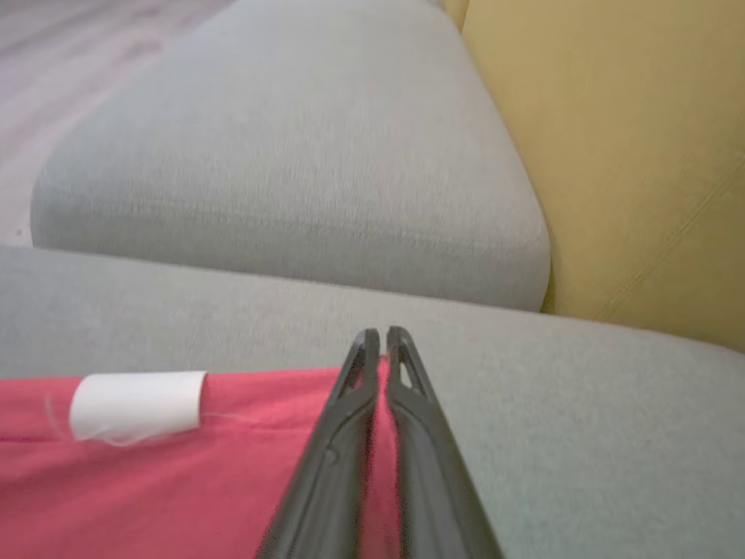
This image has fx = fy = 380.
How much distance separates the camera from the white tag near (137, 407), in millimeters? 163 mm.
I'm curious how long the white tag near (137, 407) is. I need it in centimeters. 5.3 cm.
